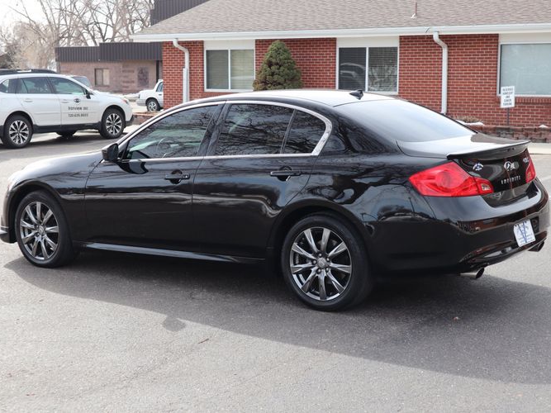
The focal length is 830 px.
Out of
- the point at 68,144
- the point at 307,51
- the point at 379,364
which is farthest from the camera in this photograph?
the point at 307,51

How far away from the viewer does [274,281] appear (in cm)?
695

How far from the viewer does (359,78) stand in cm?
2326

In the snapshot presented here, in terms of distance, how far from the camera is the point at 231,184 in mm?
6325

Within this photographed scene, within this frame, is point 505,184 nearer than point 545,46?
Yes

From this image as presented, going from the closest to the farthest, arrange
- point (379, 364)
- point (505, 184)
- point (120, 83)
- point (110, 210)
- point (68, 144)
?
point (379, 364)
point (505, 184)
point (110, 210)
point (68, 144)
point (120, 83)

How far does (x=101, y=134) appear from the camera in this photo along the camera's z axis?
20.9 m

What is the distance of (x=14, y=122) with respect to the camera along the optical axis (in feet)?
61.6

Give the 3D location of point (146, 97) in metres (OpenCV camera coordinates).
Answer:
(-5.87, -4.99, 37.80)

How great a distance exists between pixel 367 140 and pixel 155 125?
1982 millimetres

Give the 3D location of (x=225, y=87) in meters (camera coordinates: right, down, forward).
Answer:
(-1.52, -3.66, 25.43)

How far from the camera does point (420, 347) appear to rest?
5220mm

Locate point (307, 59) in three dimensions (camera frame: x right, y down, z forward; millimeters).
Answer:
(925, -4233, 23795)

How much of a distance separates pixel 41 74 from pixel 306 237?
14776 mm

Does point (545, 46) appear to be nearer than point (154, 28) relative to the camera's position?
Yes

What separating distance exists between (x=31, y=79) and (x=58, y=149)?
190 cm

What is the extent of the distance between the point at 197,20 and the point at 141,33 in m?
1.80

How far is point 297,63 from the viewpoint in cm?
2392

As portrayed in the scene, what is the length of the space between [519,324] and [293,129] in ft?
7.04

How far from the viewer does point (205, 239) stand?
651 centimetres

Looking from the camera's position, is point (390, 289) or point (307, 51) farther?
point (307, 51)

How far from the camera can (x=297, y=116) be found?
6.27 meters

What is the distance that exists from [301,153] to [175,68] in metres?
20.6
